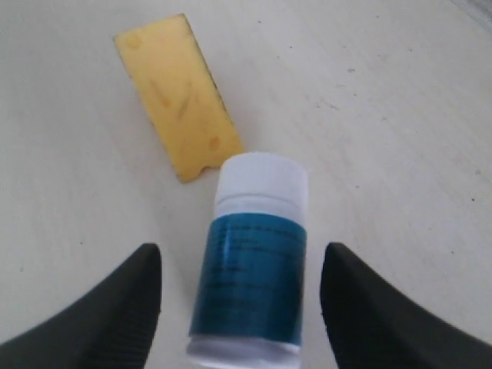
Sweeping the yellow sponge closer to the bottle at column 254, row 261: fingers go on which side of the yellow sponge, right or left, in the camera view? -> left
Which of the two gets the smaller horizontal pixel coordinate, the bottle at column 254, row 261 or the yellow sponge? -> the yellow sponge
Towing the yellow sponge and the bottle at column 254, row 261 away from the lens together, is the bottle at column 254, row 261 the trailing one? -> yes
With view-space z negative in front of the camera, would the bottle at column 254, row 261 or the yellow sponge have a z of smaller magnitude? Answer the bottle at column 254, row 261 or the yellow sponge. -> the bottle
